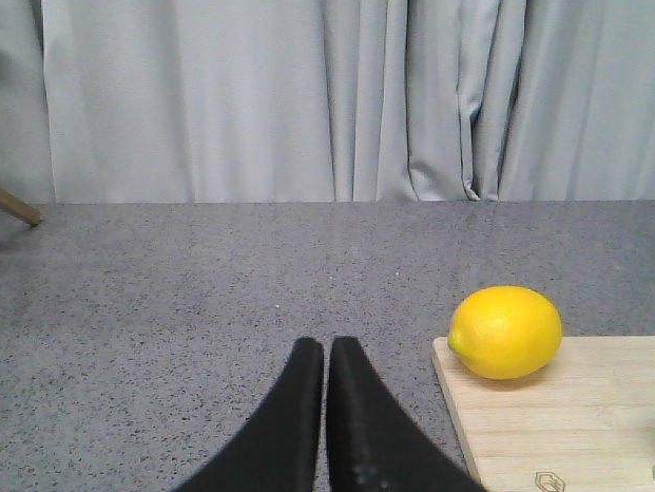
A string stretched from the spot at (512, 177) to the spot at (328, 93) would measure 0.281 meters.
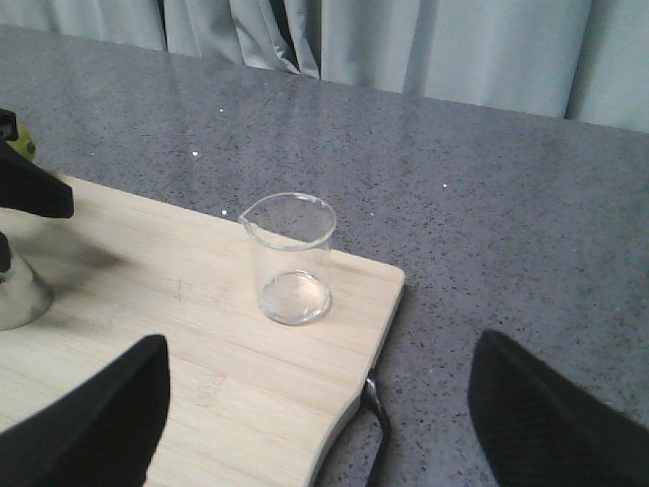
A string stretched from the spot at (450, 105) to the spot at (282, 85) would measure 0.206 meters.
